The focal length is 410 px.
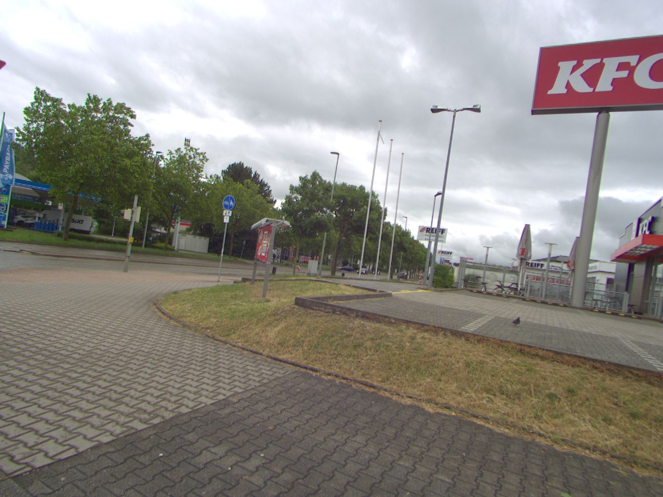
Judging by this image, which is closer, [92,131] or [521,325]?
[521,325]

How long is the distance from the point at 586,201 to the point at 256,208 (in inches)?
1774

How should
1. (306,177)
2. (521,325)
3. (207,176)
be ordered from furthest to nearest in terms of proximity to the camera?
(207,176), (306,177), (521,325)

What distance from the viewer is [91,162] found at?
1178 inches

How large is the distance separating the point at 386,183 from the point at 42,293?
19171 millimetres

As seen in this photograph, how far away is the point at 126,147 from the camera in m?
34.0

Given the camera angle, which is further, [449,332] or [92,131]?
[92,131]

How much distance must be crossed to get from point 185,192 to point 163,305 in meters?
37.1

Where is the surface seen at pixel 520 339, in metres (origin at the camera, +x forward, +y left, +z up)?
(6.42, -2.92, -1.36)

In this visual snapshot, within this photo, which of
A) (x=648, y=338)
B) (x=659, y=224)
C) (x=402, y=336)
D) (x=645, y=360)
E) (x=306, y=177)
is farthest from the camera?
(x=306, y=177)

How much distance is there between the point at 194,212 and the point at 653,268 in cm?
4051

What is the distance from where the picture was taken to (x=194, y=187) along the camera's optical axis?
149ft

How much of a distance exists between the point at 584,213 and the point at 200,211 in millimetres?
39760

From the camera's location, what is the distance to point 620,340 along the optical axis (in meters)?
8.43

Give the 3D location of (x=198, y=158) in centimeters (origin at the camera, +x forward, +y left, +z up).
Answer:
(4664, 1530, 999)

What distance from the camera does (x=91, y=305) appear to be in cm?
740

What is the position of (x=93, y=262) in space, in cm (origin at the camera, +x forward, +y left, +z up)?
(2074, 1240, -71)

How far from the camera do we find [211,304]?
811cm

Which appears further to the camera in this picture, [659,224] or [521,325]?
[659,224]

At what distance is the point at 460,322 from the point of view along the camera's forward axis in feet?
25.2

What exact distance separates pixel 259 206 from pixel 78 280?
47142 millimetres

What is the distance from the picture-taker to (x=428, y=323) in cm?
676

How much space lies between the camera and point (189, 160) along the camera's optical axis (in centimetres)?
4656
